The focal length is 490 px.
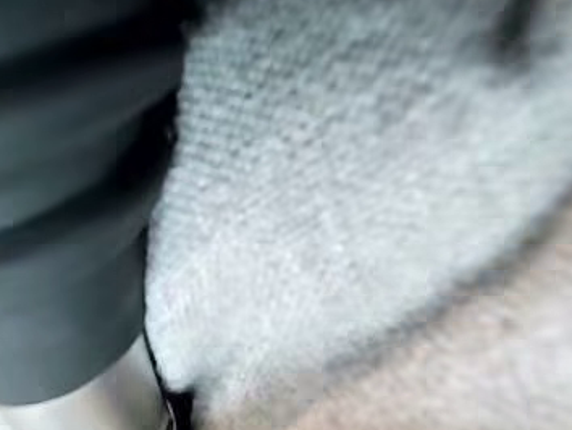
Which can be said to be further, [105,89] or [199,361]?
[199,361]

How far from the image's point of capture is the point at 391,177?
0.064 metres

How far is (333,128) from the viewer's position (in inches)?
2.57

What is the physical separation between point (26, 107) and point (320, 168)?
0.037 metres

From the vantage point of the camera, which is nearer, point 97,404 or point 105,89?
point 105,89

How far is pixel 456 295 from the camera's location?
2.39 inches

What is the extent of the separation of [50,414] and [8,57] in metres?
0.055

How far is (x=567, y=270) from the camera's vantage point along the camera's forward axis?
54mm

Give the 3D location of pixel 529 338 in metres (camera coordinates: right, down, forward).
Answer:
(0.025, 0.013, 0.056)

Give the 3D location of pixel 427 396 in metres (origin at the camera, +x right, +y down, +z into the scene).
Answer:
(0.017, 0.022, 0.061)

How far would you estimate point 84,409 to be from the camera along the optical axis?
0.074 metres

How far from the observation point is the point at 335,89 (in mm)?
65

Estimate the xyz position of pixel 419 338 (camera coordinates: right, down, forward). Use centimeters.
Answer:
(1.6, 1.5, 6.3)

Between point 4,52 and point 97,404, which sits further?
point 97,404

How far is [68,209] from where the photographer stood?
0.057m

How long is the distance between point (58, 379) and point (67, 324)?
10 millimetres

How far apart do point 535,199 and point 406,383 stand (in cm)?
2.6

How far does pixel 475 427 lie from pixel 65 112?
5.7 cm

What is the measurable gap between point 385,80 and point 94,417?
6.7 centimetres

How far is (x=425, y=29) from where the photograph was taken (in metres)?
0.061

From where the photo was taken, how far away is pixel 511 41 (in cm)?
5.9
